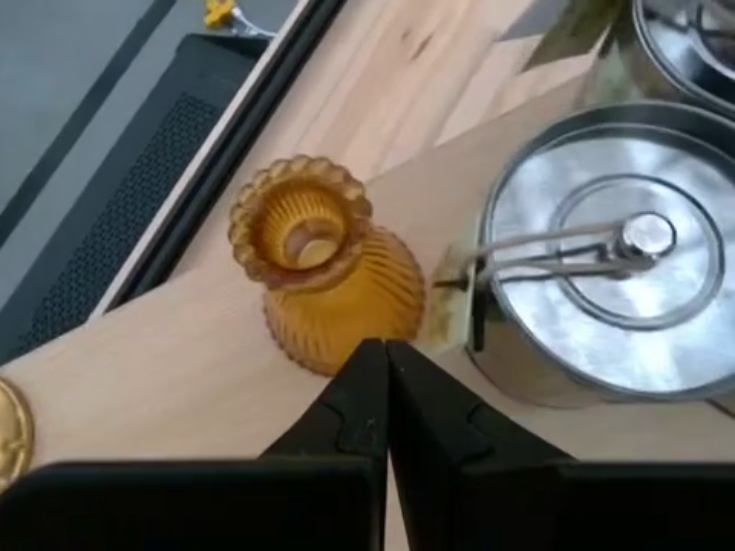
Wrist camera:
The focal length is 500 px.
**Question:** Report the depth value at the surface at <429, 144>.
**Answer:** 39.1cm

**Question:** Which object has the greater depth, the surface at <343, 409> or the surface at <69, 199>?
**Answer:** the surface at <69, 199>

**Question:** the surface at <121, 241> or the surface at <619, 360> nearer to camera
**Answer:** the surface at <619, 360>

